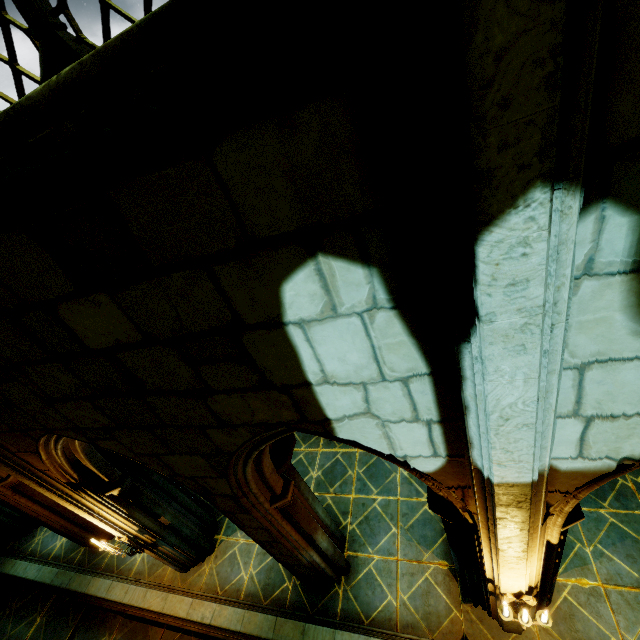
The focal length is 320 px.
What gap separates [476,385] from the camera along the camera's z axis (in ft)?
5.50

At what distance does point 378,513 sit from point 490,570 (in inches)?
121

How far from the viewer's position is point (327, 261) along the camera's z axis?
149 cm

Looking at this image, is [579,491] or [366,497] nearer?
[579,491]

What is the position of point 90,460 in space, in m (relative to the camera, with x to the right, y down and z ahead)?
(-3.37, 2.06, 4.70)

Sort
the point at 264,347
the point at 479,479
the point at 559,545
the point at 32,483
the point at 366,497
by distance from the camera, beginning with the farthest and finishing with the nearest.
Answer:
1. the point at 366,497
2. the point at 32,483
3. the point at 559,545
4. the point at 479,479
5. the point at 264,347

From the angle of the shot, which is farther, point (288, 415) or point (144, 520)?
point (144, 520)

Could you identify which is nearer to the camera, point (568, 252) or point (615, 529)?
point (568, 252)

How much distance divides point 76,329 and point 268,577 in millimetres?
6148

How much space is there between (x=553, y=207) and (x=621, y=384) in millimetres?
1137

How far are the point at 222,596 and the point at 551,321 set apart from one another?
7.50 meters

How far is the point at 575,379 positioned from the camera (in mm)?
1637

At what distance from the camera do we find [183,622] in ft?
19.3

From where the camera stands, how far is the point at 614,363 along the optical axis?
154 cm

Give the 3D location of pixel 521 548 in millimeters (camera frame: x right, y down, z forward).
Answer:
(1694, 1920, 2689)

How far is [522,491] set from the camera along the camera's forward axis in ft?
7.00

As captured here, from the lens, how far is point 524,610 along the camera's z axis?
3.08 meters

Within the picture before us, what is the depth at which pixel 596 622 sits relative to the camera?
14.1ft

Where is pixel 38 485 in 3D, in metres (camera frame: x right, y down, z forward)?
(-3.98, 2.34, 4.53)

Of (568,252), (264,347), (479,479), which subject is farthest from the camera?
(479,479)

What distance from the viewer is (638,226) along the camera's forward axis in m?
1.15

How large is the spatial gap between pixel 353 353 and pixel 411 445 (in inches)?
38.3

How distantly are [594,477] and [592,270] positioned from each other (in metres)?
1.67
